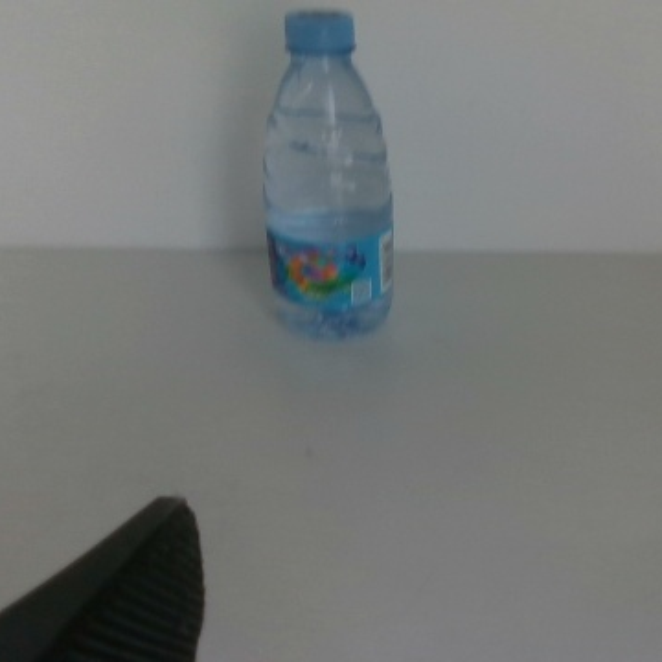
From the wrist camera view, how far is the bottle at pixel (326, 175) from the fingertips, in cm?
Looks like 30.3cm.
